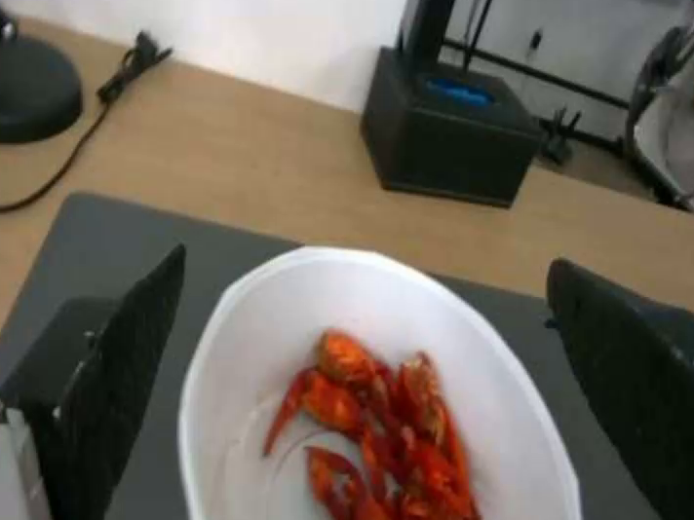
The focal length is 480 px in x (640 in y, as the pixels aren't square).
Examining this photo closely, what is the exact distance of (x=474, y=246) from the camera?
0.592m

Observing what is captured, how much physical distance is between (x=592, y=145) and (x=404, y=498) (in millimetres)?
3624

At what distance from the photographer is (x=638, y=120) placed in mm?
2155

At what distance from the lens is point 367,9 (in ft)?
2.157

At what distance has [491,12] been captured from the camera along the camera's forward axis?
2963mm

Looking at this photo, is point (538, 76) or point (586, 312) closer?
point (586, 312)

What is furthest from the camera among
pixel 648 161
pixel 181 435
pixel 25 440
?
pixel 648 161

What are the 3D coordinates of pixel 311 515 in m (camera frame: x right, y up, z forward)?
(-0.024, -0.131, 0.316)

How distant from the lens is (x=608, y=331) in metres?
0.101

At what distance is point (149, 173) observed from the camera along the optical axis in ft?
1.626

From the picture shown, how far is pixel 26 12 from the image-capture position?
24.36 inches

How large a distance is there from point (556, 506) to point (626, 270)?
0.487m

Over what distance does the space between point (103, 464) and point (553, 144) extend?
11.185 ft

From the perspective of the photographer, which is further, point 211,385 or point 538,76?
point 538,76

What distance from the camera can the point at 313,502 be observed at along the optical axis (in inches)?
12.66

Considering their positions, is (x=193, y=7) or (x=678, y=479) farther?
(x=193, y=7)

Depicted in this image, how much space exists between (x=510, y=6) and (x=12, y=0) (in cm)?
293.0

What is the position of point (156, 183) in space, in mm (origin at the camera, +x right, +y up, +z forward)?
(-200, 61, 487)

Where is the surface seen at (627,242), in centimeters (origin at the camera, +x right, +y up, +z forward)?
(42.8, 1.9, 73.0)

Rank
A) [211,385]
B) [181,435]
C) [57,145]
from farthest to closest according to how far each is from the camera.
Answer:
[57,145] → [211,385] → [181,435]

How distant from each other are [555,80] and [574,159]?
0.414m

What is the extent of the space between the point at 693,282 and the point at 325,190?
0.567 meters

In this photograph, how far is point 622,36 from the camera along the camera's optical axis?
3.120 metres
